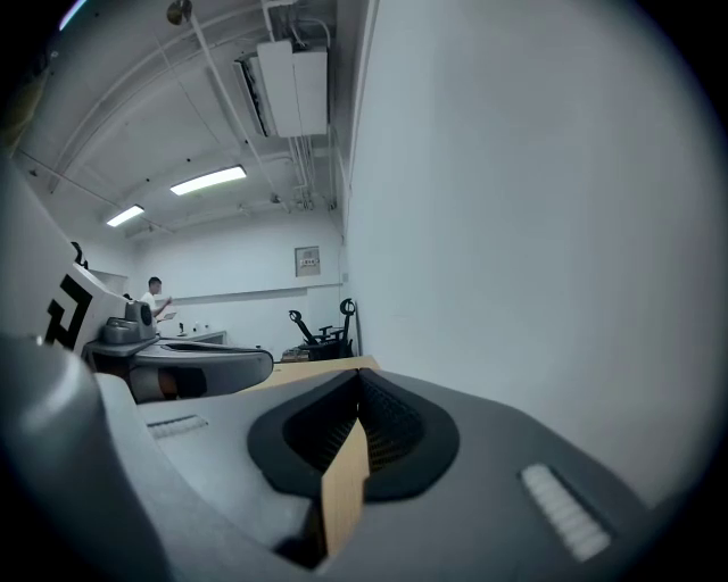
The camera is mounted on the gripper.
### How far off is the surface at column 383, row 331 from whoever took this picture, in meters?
0.73 metres.

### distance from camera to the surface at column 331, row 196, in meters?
2.84 metres from the camera.

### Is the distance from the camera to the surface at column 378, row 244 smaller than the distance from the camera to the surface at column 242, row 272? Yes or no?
Yes.

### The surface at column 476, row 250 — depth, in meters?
It's about 0.20 metres away.

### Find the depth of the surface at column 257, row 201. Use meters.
Roughly 2.64 metres.

